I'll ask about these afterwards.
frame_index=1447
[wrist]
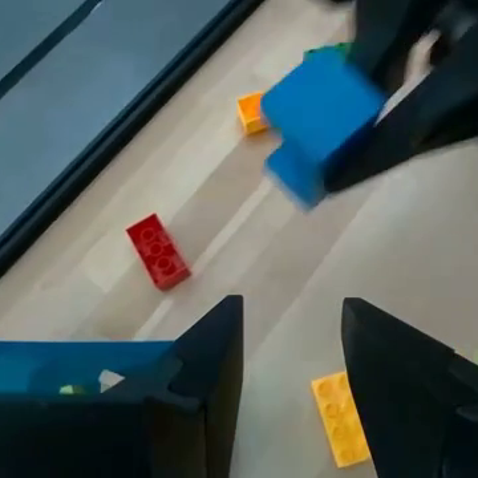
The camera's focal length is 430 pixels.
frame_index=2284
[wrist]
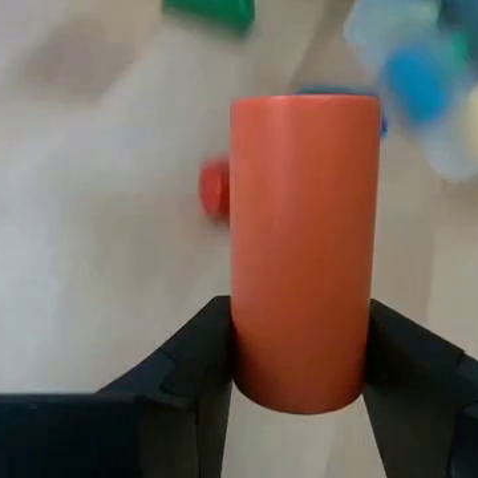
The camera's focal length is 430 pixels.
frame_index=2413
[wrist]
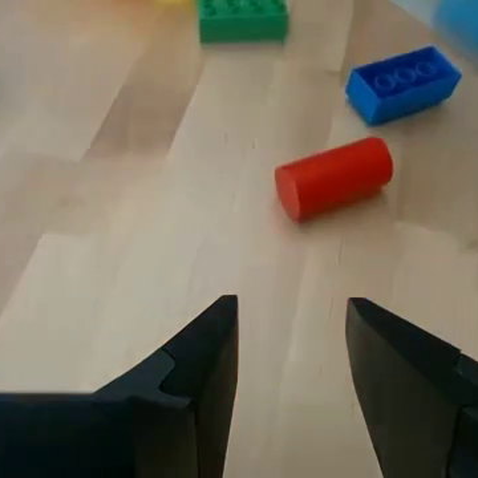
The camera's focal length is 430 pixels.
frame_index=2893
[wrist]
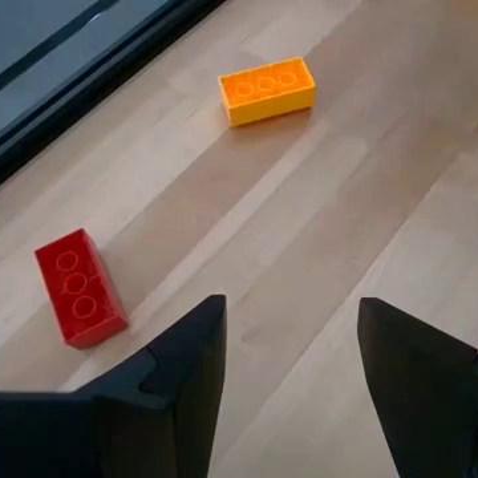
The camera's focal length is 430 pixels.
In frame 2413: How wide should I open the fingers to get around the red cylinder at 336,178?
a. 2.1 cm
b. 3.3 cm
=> b. 3.3 cm
